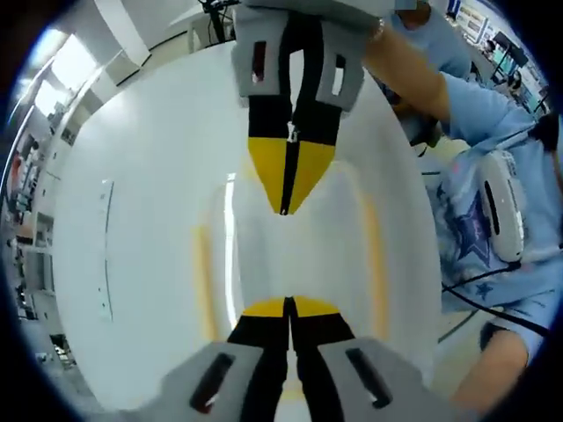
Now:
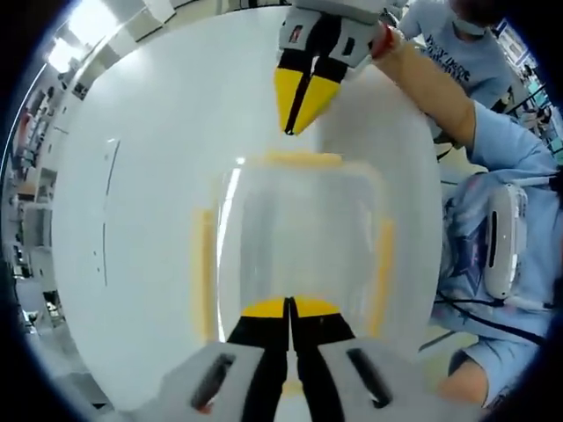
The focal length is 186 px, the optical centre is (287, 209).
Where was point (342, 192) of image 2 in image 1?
[327, 189]
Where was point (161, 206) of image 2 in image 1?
[158, 231]
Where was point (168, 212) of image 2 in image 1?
[165, 235]
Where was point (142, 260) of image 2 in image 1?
[145, 287]
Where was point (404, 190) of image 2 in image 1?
[386, 177]
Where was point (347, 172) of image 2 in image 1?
[329, 171]
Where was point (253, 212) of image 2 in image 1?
[246, 222]
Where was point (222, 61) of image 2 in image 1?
[200, 91]
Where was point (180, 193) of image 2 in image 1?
[176, 216]
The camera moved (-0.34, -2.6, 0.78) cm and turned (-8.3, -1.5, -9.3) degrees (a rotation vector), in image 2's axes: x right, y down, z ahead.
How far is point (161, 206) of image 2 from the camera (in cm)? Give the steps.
In image 1: (158, 231)
Lens distortion: too large to triangulate
Depth by eye ≈ 21.5 cm
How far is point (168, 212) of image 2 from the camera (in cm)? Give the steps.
In image 1: (165, 235)
Lens distortion: too large to triangulate
Depth by eye ≈ 21.3 cm
